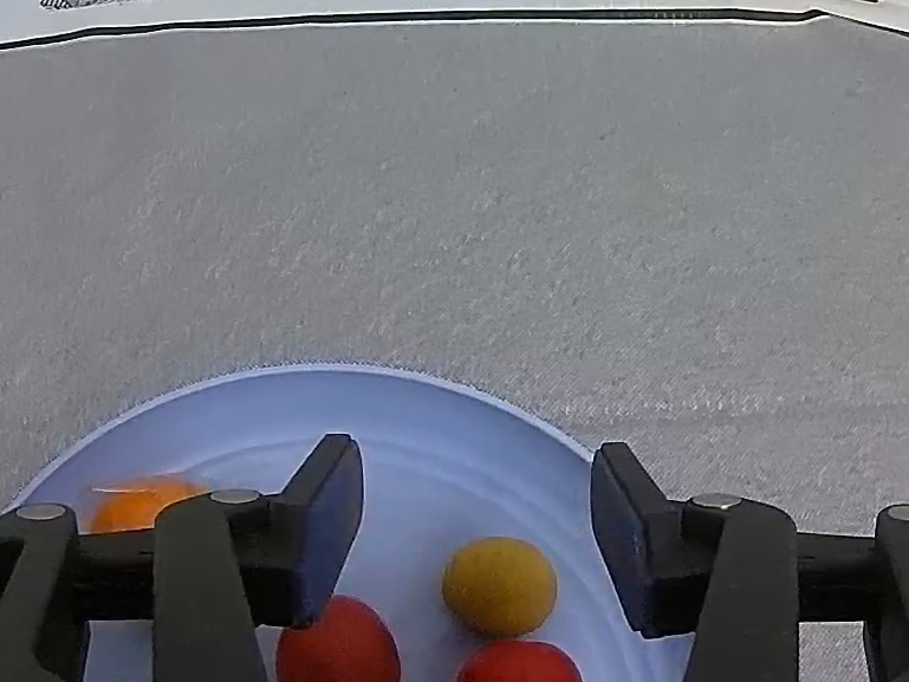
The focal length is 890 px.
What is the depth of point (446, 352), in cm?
28.7
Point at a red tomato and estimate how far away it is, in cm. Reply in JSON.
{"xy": [515, 668], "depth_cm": 19.4}
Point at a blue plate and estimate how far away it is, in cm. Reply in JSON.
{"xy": [456, 465], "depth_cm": 24.7}
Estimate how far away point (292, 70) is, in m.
0.38
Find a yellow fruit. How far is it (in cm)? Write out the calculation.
Position in the image: (501, 588)
Opposite edges: (442, 588), (556, 588)
Span in the image = 556 - 442 = 114 px
Real span ≈ 2.9 cm
Distance from the camera = focal length × real span / span in the image = 890 × 2.9 / 114 = 22.6 cm
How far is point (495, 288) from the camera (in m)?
0.30
